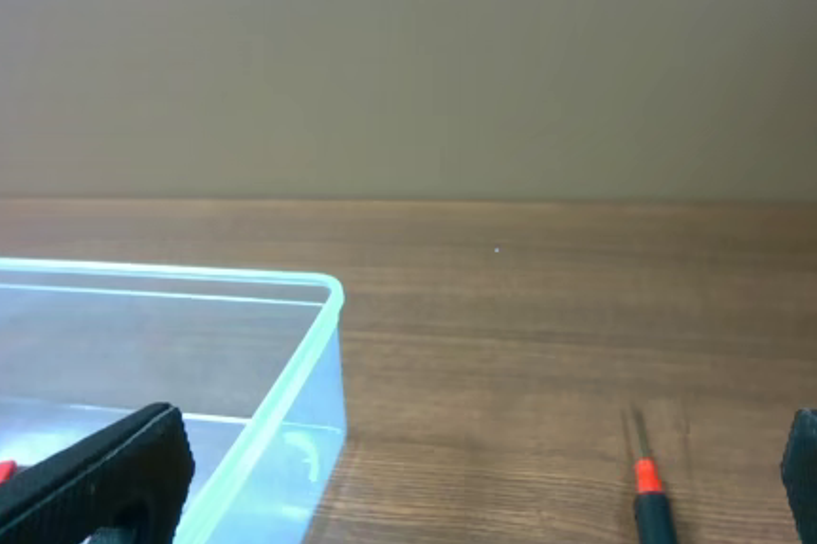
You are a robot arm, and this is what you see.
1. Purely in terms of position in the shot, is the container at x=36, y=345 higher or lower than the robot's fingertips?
The container at x=36, y=345 is higher in the shot.
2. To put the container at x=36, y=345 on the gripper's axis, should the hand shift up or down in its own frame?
Go down.
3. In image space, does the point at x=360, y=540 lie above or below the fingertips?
The point at x=360, y=540 appears below the fingertips in the camera image.
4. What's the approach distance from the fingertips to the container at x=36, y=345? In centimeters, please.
Close to 22.2 cm.
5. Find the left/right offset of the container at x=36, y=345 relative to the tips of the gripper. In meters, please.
About 0.270 m to the left.
